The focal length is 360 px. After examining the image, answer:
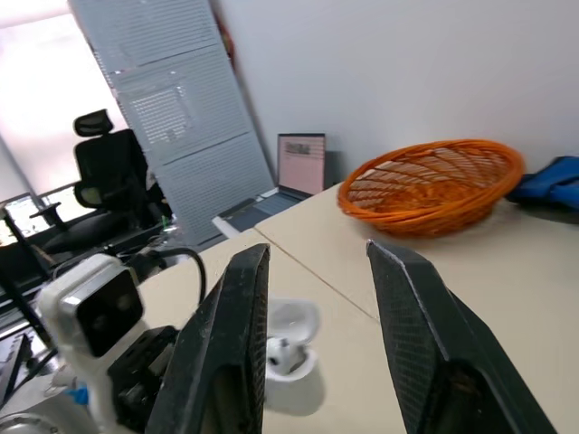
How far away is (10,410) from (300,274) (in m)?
0.385

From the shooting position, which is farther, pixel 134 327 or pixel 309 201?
pixel 309 201

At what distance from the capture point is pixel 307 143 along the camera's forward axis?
118.6cm

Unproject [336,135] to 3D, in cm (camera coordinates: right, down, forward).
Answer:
(13.3, -24.8, 105.8)

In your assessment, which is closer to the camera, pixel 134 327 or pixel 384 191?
pixel 134 327

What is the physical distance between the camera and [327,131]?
3.570 ft

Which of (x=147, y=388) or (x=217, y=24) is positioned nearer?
(x=147, y=388)

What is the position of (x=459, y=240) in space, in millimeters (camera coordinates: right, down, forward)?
(245, 33, 513)

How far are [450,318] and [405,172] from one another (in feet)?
2.196

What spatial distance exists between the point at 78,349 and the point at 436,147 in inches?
25.48

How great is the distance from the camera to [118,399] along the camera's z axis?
21.3 centimetres

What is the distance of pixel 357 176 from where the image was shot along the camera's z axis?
27.03 inches

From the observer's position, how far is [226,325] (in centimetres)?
6.4

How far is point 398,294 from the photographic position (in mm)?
78

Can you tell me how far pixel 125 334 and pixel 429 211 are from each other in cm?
39.7

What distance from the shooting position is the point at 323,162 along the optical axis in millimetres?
1101

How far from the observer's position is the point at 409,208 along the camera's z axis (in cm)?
62.8

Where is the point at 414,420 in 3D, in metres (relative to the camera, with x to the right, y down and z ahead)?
(0.024, 0.040, 0.069)

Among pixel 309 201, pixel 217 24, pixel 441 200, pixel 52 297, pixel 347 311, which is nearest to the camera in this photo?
pixel 52 297

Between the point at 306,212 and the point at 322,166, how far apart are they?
1.228ft

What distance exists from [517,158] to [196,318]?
581 mm

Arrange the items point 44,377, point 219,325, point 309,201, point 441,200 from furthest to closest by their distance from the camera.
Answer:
point 309,201 → point 441,200 → point 44,377 → point 219,325

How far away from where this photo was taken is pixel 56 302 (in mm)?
202
